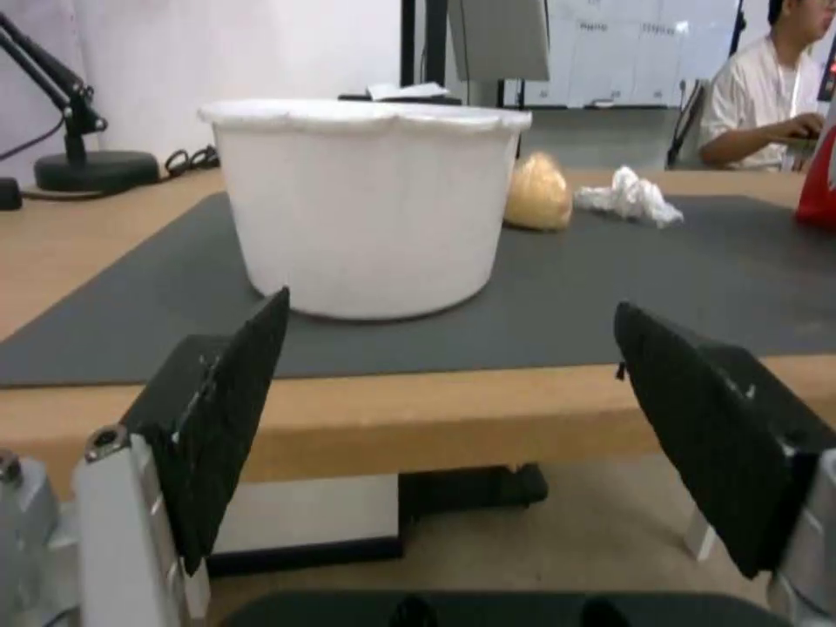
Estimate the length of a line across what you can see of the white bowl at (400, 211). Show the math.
True size ≈ 17.5 cm
Edge pixels: (230, 205), (502, 216)
Apparent size = √((502 - 230)² + (216 - 205)²) = 272 px
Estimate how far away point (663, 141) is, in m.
3.119
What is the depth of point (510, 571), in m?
1.094
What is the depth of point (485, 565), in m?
1.105
